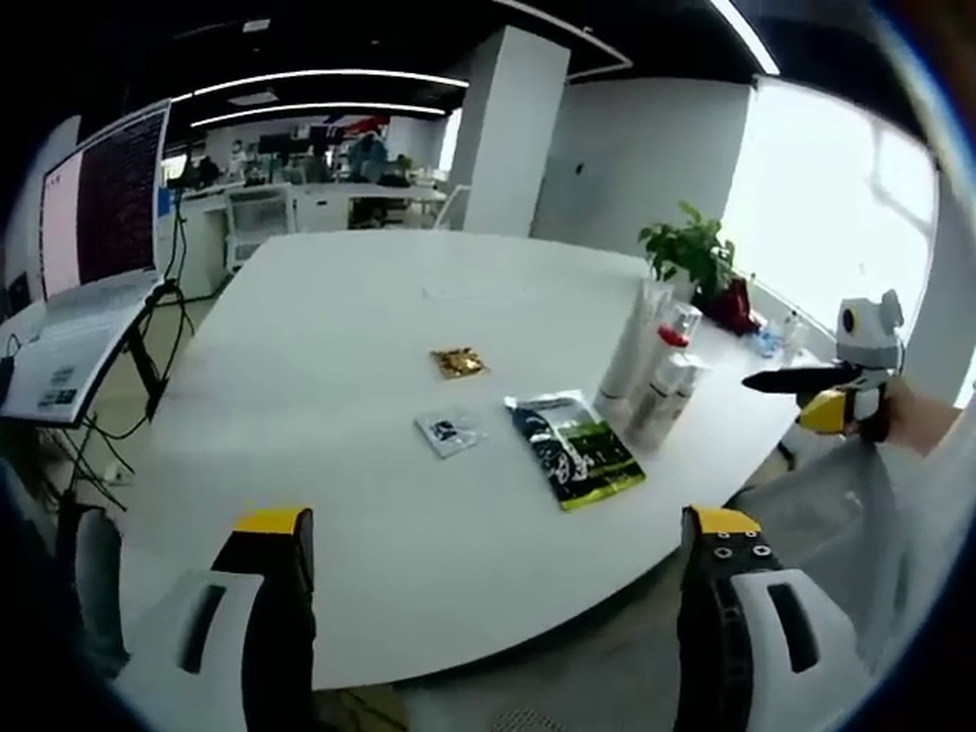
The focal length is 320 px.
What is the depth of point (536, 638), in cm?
17.5
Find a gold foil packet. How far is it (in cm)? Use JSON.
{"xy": [459, 362], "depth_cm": 44.5}
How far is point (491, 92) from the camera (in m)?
2.060
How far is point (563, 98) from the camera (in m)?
2.848
